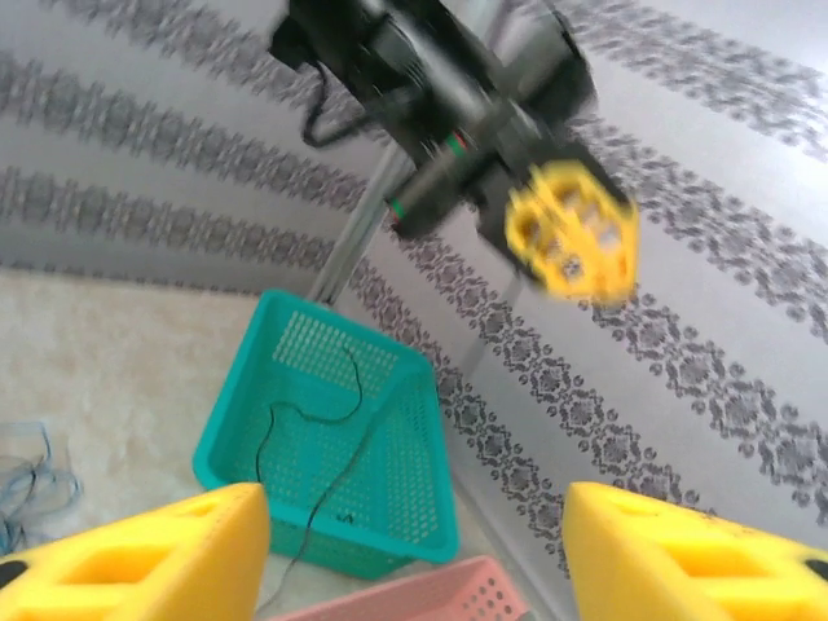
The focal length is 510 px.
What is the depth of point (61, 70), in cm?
56.8
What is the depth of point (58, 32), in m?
0.546
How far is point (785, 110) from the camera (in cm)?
52.3
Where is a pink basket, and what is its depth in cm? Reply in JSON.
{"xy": [472, 589], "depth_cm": 53.4}
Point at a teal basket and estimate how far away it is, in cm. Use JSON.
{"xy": [386, 518], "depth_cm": 60.0}
